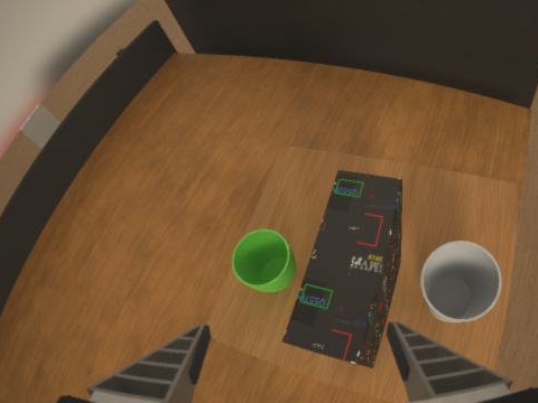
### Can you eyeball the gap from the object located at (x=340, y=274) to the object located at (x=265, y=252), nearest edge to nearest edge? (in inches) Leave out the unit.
2.8

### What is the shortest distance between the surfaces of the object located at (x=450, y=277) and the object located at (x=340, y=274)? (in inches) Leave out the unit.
1.2

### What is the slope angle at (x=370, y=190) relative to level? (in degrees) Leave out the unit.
0

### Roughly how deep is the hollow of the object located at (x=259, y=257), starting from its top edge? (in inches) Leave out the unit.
2.7

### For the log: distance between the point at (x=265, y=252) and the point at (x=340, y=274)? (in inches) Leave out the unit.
10.1

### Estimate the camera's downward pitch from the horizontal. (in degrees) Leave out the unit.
55

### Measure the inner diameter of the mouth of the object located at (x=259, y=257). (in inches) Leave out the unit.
2.9

